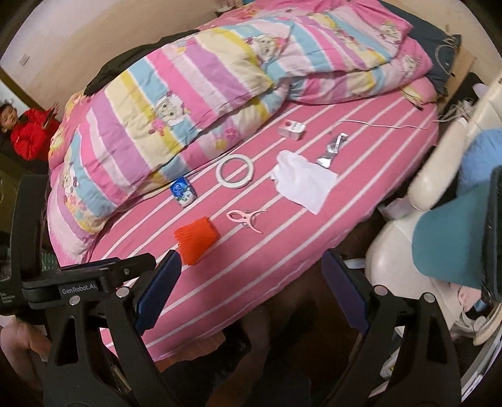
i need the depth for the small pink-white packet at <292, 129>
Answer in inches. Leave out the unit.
19.3
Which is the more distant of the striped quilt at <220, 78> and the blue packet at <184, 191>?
blue packet
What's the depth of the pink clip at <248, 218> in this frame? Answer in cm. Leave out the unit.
45.8
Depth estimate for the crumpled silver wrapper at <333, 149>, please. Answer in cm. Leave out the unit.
47.5
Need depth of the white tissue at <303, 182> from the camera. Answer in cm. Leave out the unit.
46.8
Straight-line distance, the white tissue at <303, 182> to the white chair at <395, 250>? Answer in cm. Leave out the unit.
31.6
